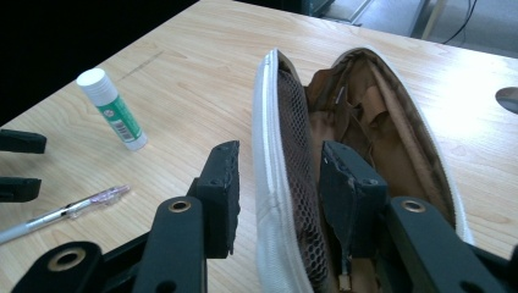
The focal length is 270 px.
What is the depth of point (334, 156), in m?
0.092
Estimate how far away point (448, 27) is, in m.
1.394
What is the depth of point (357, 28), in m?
0.422
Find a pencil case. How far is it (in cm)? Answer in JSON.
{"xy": [354, 109], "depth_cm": 22.7}
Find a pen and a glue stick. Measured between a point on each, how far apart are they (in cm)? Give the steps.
Pen: at (106, 198), depth ≈ 26.4 cm
Glue stick: at (94, 82), depth ≈ 23.7 cm
Gap in the image plane ≈ 11.0 cm
Depth gap = 26.4 - 23.7 = 2.7 cm
Distance = √(gap in the image plane² + depth gap²) = √(11.0² + 2.7²) = 11.3 cm
